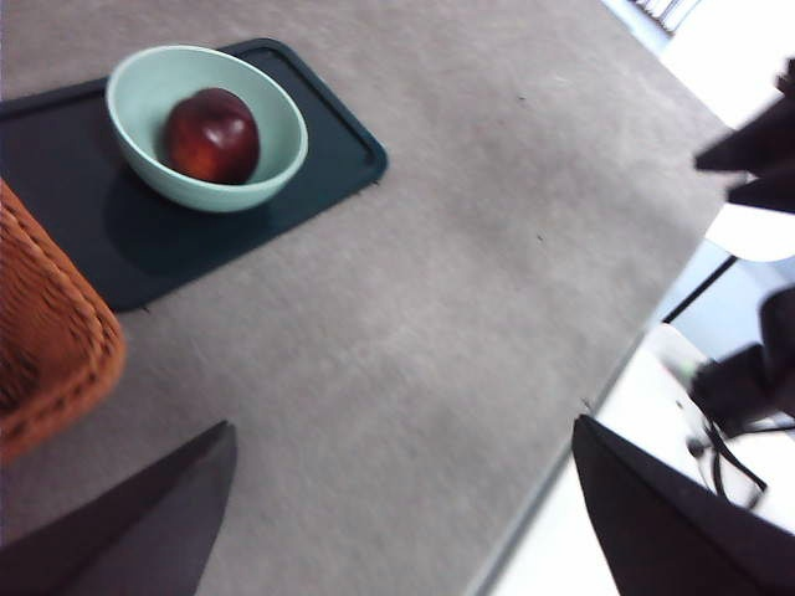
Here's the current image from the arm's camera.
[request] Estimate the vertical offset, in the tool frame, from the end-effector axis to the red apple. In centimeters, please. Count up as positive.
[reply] 4.7
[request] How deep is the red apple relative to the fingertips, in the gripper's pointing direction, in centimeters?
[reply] 26.9
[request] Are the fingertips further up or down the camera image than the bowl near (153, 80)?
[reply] down
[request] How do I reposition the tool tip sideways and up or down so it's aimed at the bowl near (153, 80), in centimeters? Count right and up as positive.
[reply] -17.2, 7.5
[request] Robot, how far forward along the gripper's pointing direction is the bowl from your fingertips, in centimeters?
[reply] 30.4
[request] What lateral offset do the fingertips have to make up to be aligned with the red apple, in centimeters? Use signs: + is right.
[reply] -12.5
